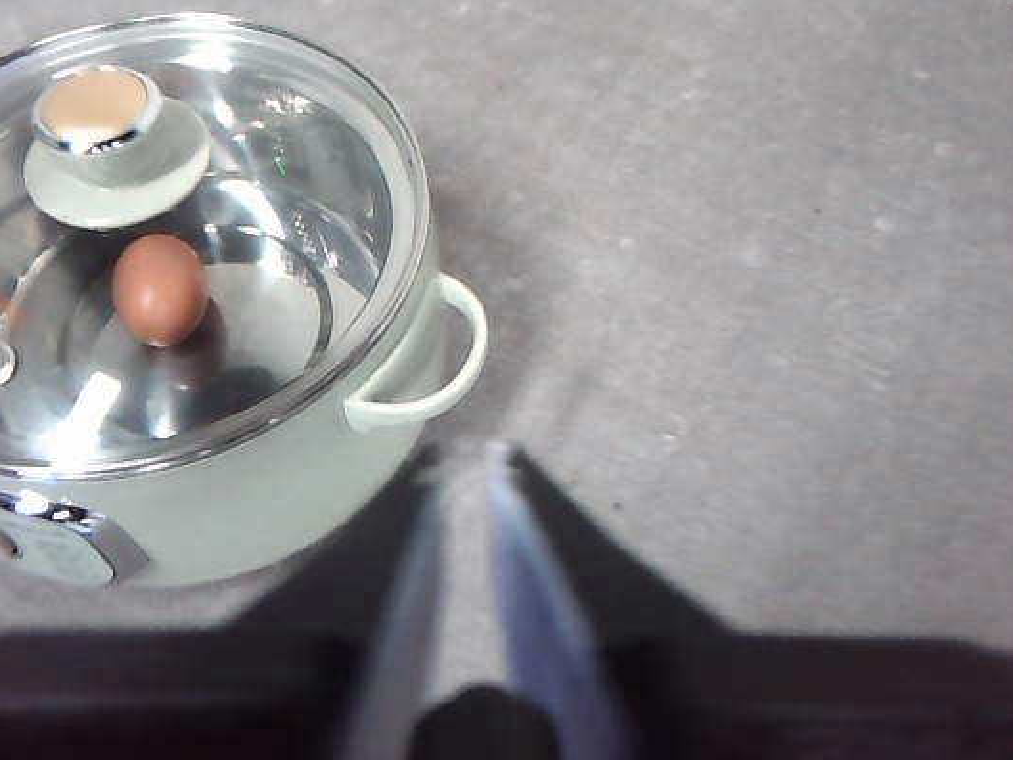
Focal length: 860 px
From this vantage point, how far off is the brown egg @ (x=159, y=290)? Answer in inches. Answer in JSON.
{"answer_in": 15.5}

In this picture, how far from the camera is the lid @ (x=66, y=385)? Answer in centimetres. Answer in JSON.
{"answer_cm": 42.6}

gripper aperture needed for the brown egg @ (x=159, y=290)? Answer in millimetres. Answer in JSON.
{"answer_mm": 41}

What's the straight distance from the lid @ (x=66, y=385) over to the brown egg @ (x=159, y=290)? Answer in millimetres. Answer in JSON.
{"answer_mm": 81}

